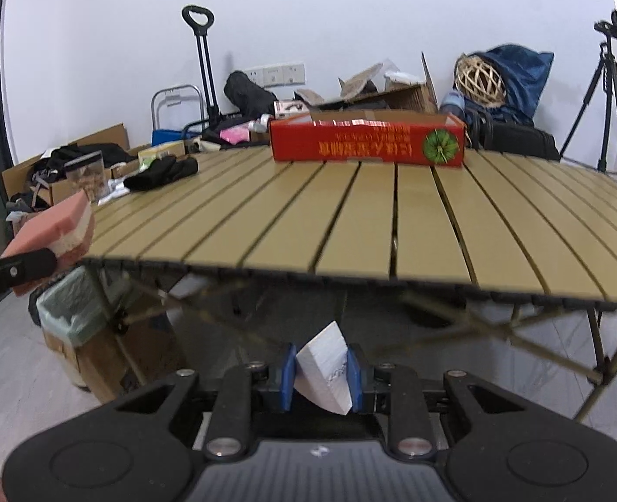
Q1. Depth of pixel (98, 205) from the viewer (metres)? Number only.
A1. 0.502

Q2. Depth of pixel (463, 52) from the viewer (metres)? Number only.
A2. 0.944

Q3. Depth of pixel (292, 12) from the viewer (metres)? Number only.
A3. 1.022

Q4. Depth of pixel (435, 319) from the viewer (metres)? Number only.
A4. 0.797

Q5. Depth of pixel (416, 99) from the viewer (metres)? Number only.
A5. 0.754

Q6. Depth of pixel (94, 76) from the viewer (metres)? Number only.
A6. 1.289

